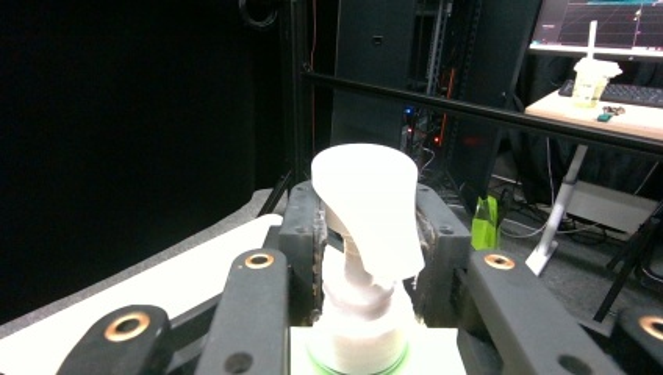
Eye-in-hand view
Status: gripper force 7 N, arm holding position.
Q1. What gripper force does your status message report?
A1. 7 N

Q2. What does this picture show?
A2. It shows your gripper's dark fingers around a white pump-like bottle top, with a dark equipment rack and a desk in the background.

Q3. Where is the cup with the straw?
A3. The cup with the straw is on the desk, next to the keyboard.

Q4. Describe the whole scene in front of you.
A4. Your dark gripper fingers are around a white plastic object with a spout-like top, which is above a white surface. Behind it are a black frame bar, a dark cabinet with small lights and a large black area on the left. On the right, a desk holds a drink cup and a keyboard in front of a screen.

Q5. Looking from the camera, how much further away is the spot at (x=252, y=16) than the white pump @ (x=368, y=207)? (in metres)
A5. approximately 1.17 metres

